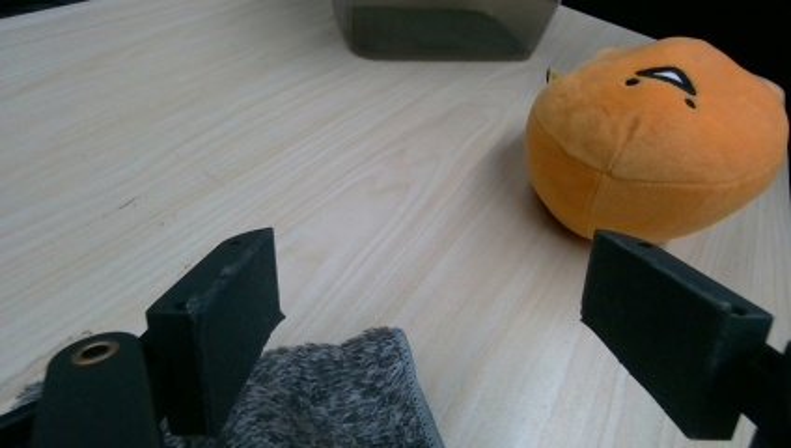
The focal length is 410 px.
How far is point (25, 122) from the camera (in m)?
0.258
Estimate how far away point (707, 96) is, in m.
0.186
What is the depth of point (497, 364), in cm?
19.1
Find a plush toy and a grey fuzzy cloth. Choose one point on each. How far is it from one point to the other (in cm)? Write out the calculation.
Plush toy: pixel (657, 129), depth ≈ 18.0 cm
Grey fuzzy cloth: pixel (331, 396), depth ≈ 15.6 cm
Gap across the image ≈ 17.9 cm
Depth gap = 18.0 - 15.6 = 2.4 cm
Straight-line distance = √(gap across the image² + depth gap²) = √(17.9² + 2.4²) = 18.1 cm
